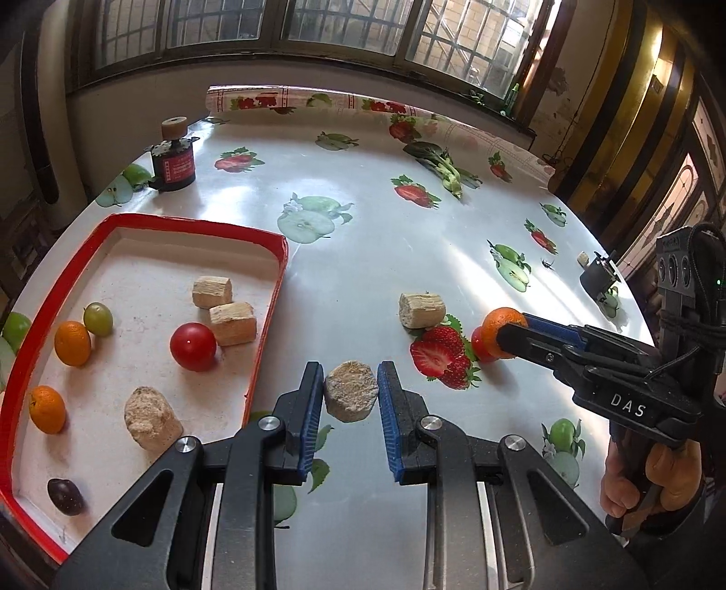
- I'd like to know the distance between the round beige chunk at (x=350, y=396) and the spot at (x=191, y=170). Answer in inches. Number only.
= 14
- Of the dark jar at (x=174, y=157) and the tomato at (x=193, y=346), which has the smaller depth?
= tomato
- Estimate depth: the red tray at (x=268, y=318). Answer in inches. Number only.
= 7
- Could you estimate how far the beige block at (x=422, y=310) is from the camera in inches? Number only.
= 9
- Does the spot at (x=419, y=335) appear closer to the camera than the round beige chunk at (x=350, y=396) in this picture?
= no
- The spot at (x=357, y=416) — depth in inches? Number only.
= 4
